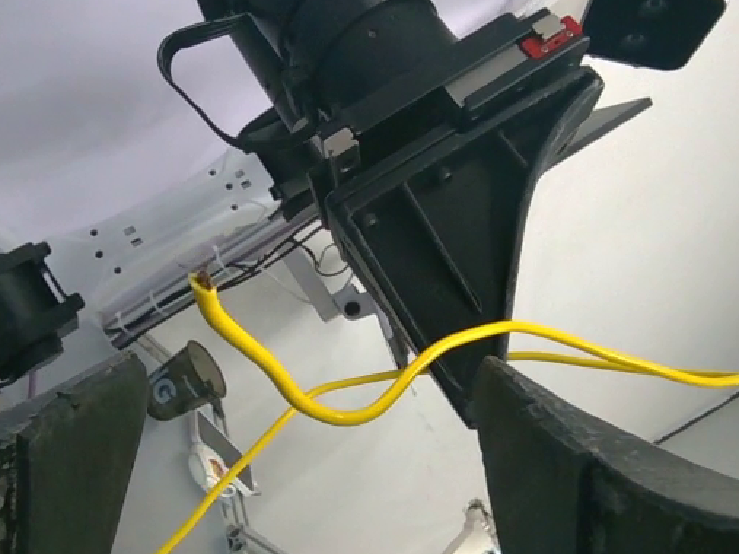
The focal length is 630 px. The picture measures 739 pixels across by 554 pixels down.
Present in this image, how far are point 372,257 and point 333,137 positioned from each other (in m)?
0.041

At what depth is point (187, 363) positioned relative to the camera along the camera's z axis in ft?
2.603

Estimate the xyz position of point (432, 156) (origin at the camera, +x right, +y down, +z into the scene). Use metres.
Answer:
(0.020, -0.039, 0.206)

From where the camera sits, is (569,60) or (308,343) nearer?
(569,60)

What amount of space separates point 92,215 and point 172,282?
13.6 centimetres

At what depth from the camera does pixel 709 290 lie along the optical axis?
1.743 metres

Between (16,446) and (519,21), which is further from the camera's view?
(519,21)

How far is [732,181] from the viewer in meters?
1.473

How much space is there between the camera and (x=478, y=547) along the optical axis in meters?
0.975

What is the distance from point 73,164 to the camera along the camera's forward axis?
0.718m

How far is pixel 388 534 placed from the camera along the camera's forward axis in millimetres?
2051

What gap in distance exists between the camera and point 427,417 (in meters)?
1.708

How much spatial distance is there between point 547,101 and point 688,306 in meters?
1.761

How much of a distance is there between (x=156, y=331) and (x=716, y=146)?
1.198m

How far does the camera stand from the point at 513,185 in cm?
21.3

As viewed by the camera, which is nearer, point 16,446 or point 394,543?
point 16,446

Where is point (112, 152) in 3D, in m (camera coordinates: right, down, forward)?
(-0.305, -0.148, 0.728)

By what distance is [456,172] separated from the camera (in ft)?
0.697

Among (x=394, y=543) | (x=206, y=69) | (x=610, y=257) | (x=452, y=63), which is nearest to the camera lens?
(x=452, y=63)

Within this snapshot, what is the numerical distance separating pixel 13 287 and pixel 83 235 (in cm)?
6.4

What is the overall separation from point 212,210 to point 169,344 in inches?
22.03

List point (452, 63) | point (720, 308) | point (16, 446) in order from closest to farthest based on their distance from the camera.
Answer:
point (16, 446) < point (452, 63) < point (720, 308)

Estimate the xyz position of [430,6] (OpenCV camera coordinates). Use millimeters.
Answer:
(22, -99, 232)
